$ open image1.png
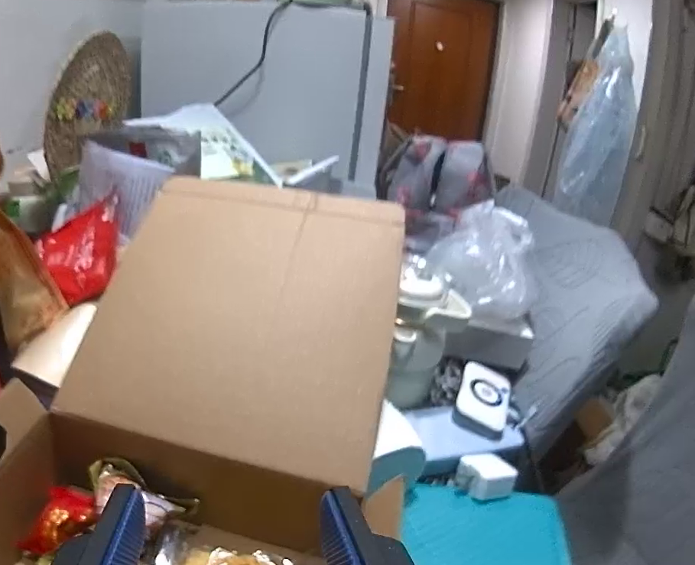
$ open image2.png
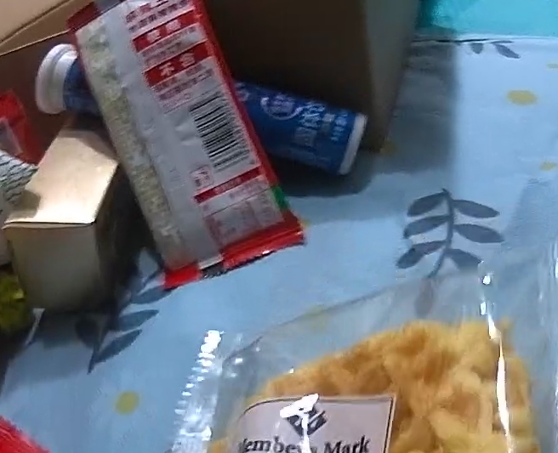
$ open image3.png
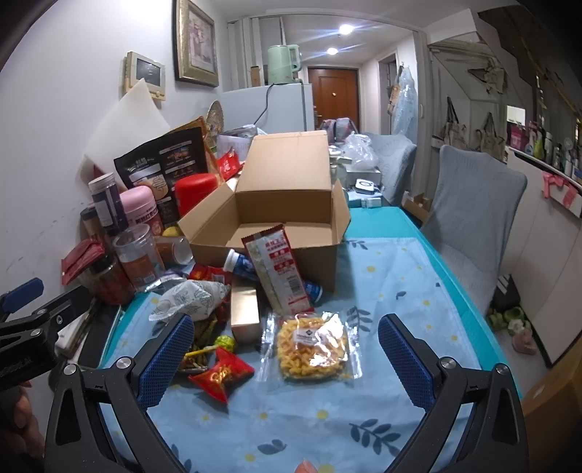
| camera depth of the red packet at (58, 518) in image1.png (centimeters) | 25.0 |
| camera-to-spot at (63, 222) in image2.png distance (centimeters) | 17.5 |
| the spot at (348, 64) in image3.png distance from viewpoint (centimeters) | 274.8 |
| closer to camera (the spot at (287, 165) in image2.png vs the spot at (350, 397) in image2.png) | spot at (350, 397) in image2.png |
